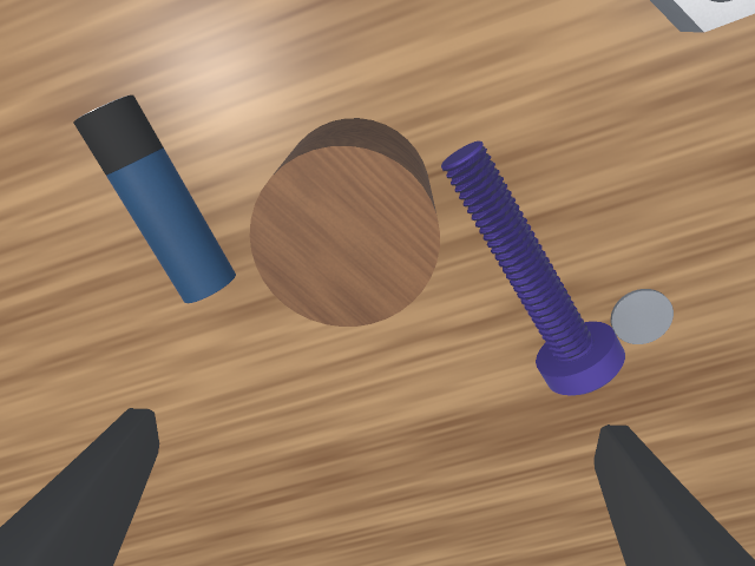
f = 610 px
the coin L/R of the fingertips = Right
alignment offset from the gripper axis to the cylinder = Left 0.4 in, then up 1.2 in
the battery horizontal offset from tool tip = Left 2.9 in
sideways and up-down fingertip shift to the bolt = Right 2.0 in, then up 0.1 in
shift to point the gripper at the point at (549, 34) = Right 2.1 in, then up 3.1 in
